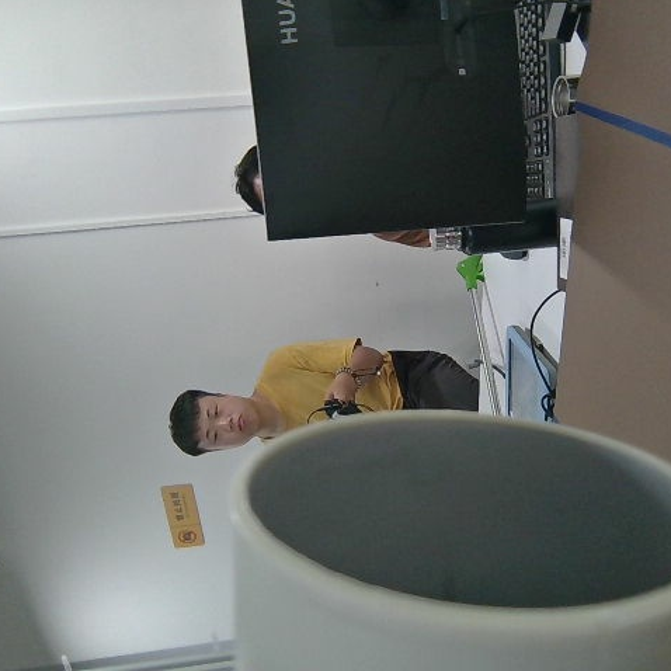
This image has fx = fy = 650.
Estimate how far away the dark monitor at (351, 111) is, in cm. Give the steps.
Physical size ≈ 31.3 cm
Opposite edges: (255, 119), (520, 99)
Apparent size = √((520 − 255)² + (119 − 99)²) = 266 px
Depth = focal length × physical size / apparent size = 650 × 31.3 / 266 = 76.5 cm
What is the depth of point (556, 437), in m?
0.149
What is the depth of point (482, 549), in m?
0.149
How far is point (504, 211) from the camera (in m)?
0.796
